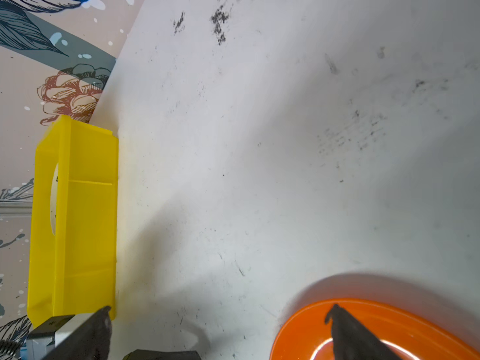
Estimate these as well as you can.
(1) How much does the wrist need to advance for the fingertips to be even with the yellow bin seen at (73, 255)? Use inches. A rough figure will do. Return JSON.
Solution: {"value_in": 9}
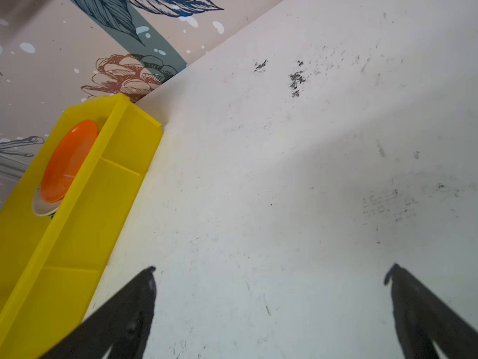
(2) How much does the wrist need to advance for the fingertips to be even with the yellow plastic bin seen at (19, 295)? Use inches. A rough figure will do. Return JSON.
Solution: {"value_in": 5}
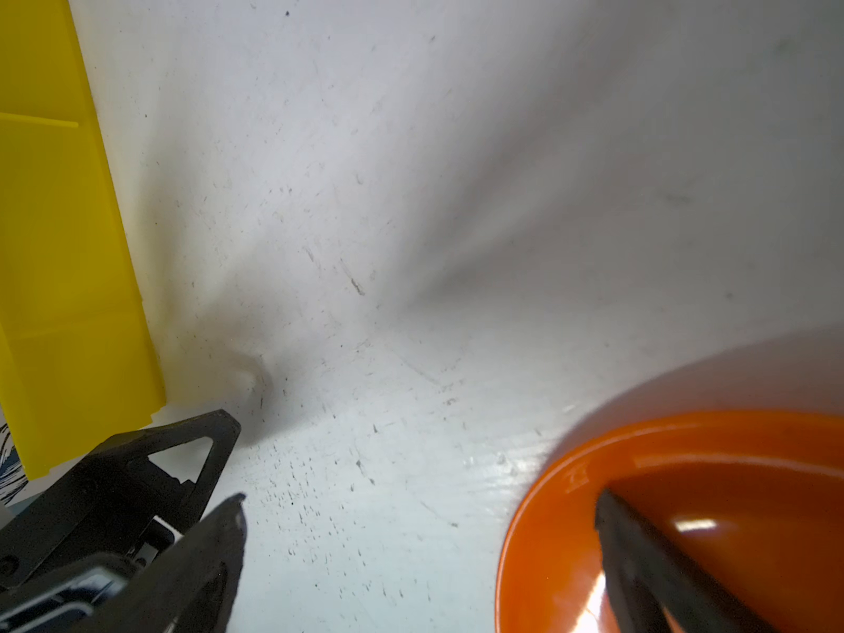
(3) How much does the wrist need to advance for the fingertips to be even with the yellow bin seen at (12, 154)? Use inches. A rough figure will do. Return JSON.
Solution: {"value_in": 8}
